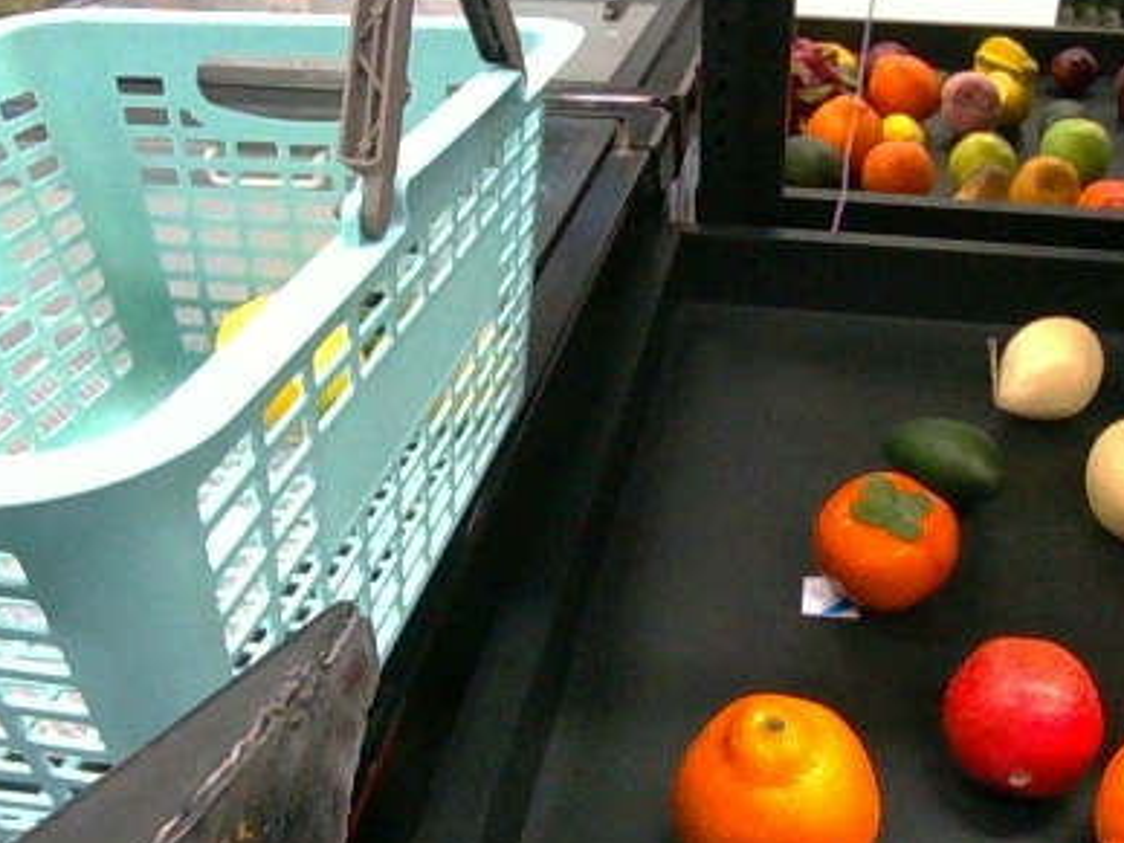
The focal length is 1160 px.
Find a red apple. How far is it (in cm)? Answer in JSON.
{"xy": [1024, 708], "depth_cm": 56.1}
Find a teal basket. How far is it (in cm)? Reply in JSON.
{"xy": [76, 511], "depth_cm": 21.9}
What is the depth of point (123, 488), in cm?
21.9
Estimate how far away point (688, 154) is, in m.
1.104
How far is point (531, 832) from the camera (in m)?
0.559
